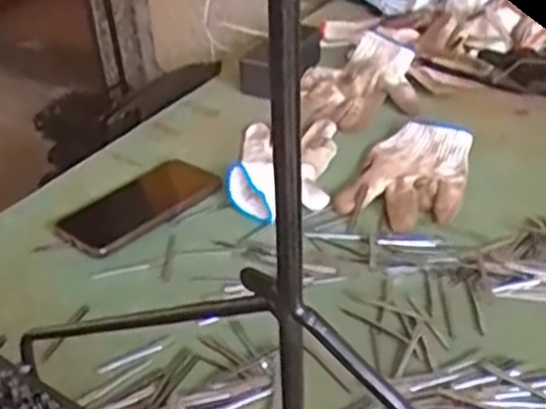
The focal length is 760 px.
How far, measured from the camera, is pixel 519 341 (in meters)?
0.590

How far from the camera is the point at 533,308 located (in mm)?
620

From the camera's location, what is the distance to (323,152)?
2.653ft

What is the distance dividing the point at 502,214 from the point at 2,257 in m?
0.483

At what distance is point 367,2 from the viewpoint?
46.19 inches

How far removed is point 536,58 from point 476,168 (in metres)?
0.237

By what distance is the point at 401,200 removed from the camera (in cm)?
74.2

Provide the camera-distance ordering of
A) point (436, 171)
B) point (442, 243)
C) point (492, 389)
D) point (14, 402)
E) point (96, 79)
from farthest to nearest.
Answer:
point (96, 79) → point (436, 171) → point (442, 243) → point (492, 389) → point (14, 402)

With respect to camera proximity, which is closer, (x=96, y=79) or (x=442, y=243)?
(x=442, y=243)

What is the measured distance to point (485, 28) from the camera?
0.981 meters

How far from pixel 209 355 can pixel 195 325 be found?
2.9cm

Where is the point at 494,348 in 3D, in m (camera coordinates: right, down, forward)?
(0.169, 0.110, 0.585)

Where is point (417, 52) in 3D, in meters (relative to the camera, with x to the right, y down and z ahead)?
(0.192, -0.201, 1.009)

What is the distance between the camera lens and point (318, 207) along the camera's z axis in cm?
73.7

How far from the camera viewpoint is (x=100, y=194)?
78.0 cm

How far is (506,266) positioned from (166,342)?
29.7 centimetres

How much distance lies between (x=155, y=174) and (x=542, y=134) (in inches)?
16.85

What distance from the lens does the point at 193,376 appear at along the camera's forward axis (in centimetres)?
57.1

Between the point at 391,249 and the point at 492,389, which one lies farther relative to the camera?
the point at 391,249

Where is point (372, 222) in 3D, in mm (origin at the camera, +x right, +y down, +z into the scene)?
(96, 18, 732)

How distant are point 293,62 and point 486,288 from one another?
0.449 metres

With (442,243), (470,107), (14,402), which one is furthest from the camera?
(470,107)

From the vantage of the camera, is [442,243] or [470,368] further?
[442,243]
